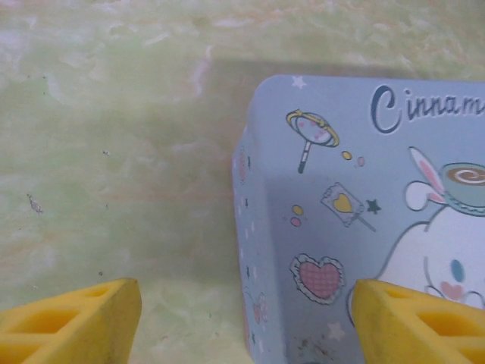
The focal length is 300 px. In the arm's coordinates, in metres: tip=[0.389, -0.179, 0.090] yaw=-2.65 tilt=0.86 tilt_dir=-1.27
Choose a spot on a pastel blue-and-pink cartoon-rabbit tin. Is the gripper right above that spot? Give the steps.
Pastel blue-and-pink cartoon-rabbit tin: at (359, 172)
Where the gripper would land: (216, 278)
Error right in the picture ~ 0.043 m
Error up in the picture ~ 0.038 m
Picture right, in the arm's axes = (cos(yaw), sin(yaw)) = (cos(-2.65), sin(-2.65)) = (-0.882, -0.472)
Picture up, in the arm's axes = (-sin(yaw), cos(yaw)) = (0.472, -0.882)
Move = error right * picture right + error up * picture up = 0.043 * (-0.882, -0.472) + 0.038 * (0.472, -0.882) = (-0.020, -0.054) m
Goal = tip + move = (0.389, -0.179) + (-0.020, -0.054) = (0.369, -0.233) m
Length of the move = sqrt((-0.020)**2 + (-0.054)**2) = 0.058 m
Lined up (within 0.02 m)? 0.058 >= 0.02, so no
